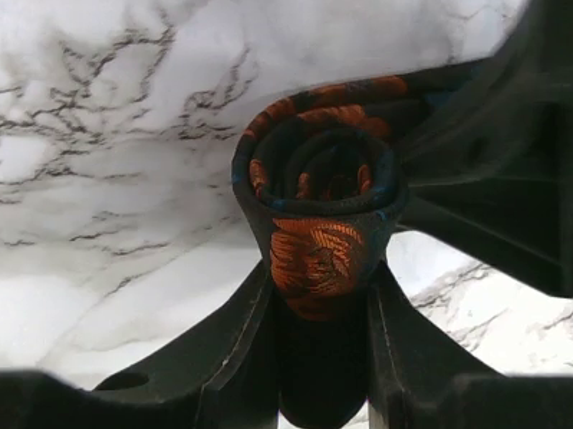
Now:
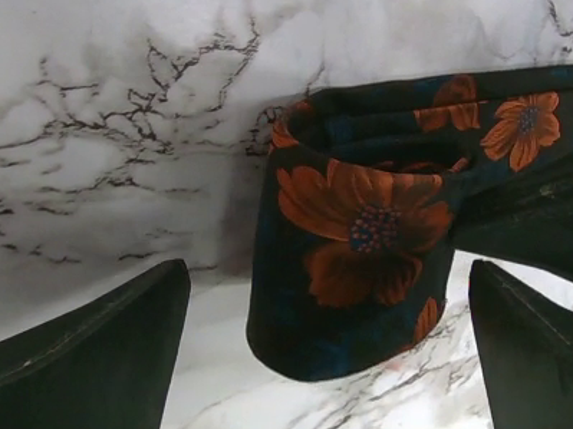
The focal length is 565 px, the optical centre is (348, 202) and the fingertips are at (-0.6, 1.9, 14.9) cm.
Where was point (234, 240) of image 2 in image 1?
[183, 217]
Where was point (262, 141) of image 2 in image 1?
[194, 125]
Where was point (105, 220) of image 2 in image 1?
[51, 206]
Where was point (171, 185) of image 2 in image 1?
[109, 172]
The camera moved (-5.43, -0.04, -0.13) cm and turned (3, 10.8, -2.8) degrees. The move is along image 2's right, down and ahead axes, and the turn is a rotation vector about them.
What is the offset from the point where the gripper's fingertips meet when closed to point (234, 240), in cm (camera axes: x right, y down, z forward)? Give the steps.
Same point in image 1: (183, 217)
Lens distortion: small
Corrected for the turn = (183, 217) rotated by (-3, -10.8, 2.8) degrees = (57, 238)
Parallax in x = 57 - 234 = -177 px
Pixels from centre = 57 - 348 = -291 px
Depth = (focal length × move right - pixels from centre × move ahead) / parallax = (565 × (-5.43) - (-291) × (-0.13)) / (-177) = (-3067.95 - 37.83) / (-177) = -3105.78 / (-177) = 17.5 cm
Right of the camera = (x - centre x) × depth / focal length = (234 - 348) × 17.5 / 565 = -3.5 cm
Down from the camera = (y - centre y) × depth / focal length = (240 - 202) × 17.5 / 565 = 1.2 cm
Offset = (right, down, depth) - fingertips = (-3.5, 1.2, 17.5) - (-0.6, 1.9, 14.9) = (-2.9, -0.7, 2.6) cm
Between the fingers? no
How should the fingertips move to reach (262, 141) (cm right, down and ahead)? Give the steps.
Same point in image 1: (194, 125)
Lens distortion: small
Corrected for the turn = (194, 125) rotated by (-3, -10.8, 2.8) degrees = (77, 140)
Parallax in x = 77 - 262 = -185 px
Pixels from centre = 77 - 348 = -271 px
Depth = (focal length × move right - pixels from centre × move ahead) / parallax = (565 × (-5.43) - (-271) × (-0.13)) / (-185) = (-3067.95 - 35.23) / (-185) = -3103.18 / (-185) = 16.8 cm
Right of the camera = (x - centre x) × depth / focal length = (262 - 348) × 16.8 / 565 = -2.6 cm
Down from the camera = (y - centre y) × depth / focal length = (141 - 202) × 16.8 / 565 = -1.8 cm
Offset = (right, down, depth) - fingertips = (-2.6, -1.8, 16.8) - (-0.6, 1.9, 14.9) = (-2.0, -3.7, 1.9) cm
Between the fingers? no
